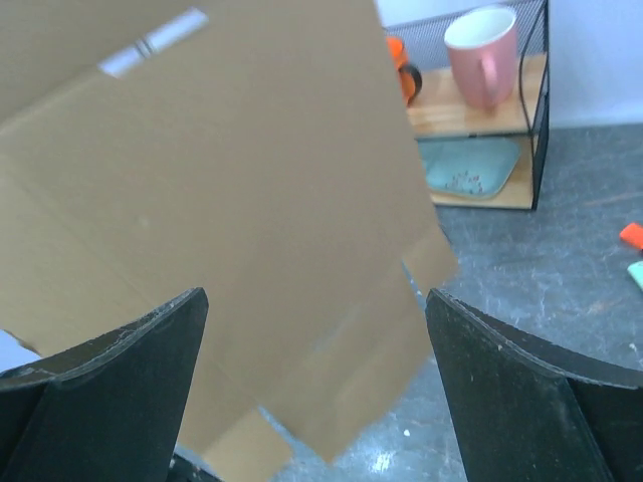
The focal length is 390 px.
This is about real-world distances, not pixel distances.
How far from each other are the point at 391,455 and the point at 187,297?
1.530 ft

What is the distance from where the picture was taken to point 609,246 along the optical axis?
52.8cm

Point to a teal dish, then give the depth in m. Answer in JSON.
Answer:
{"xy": [467, 166], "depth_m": 0.677}

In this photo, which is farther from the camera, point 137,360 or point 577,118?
point 577,118

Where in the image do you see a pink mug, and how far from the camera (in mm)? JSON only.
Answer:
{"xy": [484, 55], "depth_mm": 457}

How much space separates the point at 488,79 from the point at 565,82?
272 millimetres

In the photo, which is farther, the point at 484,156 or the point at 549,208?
the point at 484,156

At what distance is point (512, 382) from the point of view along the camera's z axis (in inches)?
3.27

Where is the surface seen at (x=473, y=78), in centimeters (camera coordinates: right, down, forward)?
(19.5, -20.7, 49.4)

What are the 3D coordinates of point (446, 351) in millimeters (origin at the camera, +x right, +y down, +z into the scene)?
(40, 35, 125)

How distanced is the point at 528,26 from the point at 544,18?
0.018 metres

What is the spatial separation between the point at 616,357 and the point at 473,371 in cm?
47.8

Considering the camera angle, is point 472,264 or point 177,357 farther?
point 472,264

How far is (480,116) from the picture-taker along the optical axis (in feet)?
1.750

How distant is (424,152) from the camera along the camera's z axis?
0.736 m

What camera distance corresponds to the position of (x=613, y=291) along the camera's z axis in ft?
1.628

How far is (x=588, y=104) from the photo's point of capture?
25.49 inches

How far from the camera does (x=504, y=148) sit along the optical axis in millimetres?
648

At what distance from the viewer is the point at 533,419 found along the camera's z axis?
75 mm

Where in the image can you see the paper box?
(232, 211)
